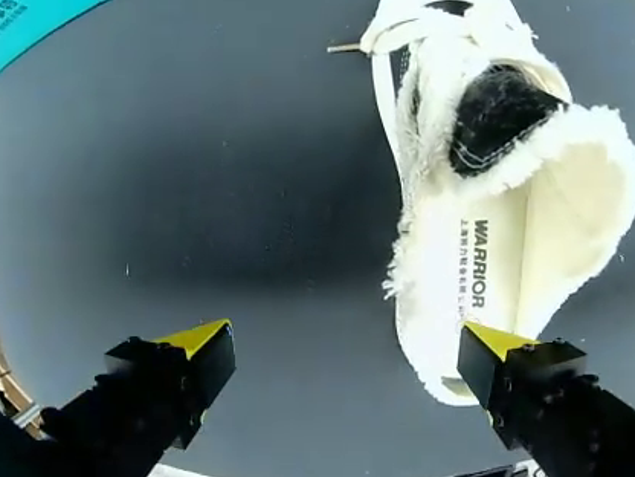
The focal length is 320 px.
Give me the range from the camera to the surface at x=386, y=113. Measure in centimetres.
Roughly 17.7 centimetres from the viewpoint.
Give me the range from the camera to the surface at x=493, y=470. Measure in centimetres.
Roughly 22.5 centimetres from the viewpoint.
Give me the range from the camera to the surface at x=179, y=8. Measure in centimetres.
Roughly 18.4 centimetres from the viewpoint.
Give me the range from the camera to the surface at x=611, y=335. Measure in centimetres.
Roughly 18.6 centimetres from the viewpoint.
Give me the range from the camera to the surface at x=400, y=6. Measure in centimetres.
Roughly 13.1 centimetres from the viewpoint.
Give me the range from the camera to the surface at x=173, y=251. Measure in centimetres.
Roughly 21.6 centimetres from the viewpoint.
